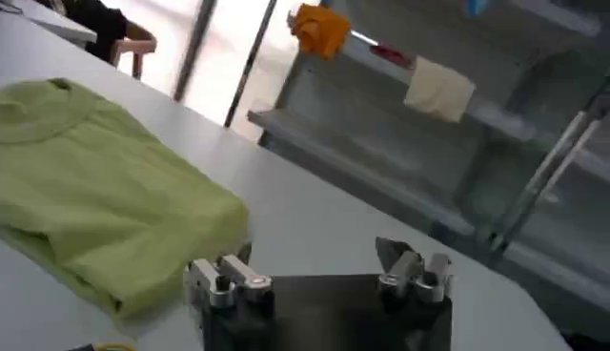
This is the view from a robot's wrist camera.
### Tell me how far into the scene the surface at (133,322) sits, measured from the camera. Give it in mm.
about 187 millimetres

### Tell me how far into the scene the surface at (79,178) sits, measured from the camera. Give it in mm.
about 279 millimetres

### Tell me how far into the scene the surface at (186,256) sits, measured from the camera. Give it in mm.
about 249 millimetres

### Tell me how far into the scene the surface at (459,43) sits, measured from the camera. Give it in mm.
about 1315 millimetres

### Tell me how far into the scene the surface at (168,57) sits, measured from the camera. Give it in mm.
about 1927 millimetres

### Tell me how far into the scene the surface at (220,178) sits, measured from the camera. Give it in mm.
about 417 millimetres

